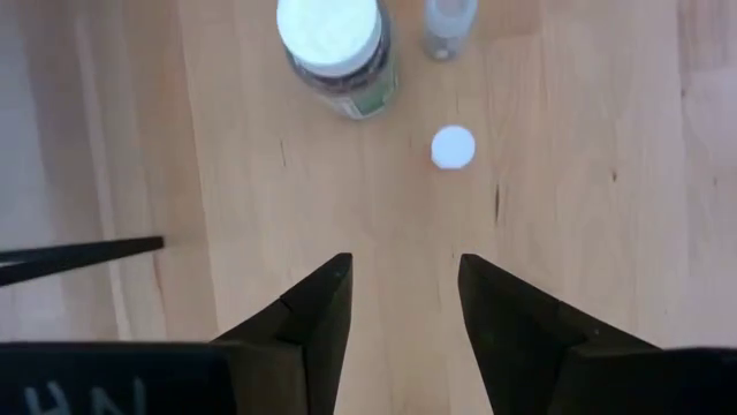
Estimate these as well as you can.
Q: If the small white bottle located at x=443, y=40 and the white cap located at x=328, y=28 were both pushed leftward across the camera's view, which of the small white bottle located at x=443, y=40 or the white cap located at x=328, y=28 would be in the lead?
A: The white cap.
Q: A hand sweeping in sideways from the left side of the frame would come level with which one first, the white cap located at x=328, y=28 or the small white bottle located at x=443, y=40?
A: The white cap.
